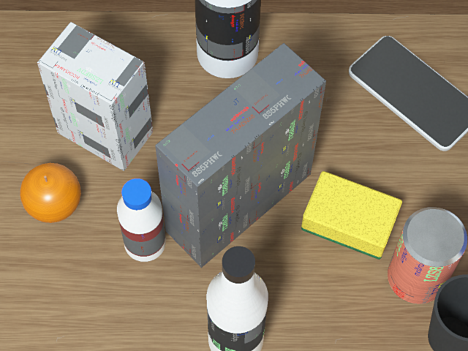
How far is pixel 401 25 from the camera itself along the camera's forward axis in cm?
135.9

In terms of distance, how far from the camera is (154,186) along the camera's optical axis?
125.9 cm

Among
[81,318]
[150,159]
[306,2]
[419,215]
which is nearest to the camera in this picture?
[419,215]

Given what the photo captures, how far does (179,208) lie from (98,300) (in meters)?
0.158

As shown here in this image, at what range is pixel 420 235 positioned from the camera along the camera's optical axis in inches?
43.42

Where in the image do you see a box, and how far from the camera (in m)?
(97, 95), 1.128 m

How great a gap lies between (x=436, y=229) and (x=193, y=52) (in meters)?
0.405

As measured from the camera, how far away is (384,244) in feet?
3.899

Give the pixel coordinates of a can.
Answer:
(426,254)

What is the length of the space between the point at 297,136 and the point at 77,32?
261mm

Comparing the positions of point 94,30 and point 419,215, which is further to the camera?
point 94,30

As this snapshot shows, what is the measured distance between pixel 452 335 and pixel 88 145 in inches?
18.51

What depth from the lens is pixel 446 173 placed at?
4.166 feet

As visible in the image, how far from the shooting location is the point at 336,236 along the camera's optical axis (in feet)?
3.979

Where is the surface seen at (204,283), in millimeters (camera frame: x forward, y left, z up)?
(1208, 33, -120)

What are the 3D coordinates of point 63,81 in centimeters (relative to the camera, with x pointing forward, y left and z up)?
(114.8, 18.1, 10.0)

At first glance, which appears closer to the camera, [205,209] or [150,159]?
[205,209]

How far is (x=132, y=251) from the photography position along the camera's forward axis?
1.200 m

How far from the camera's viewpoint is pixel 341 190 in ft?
3.990
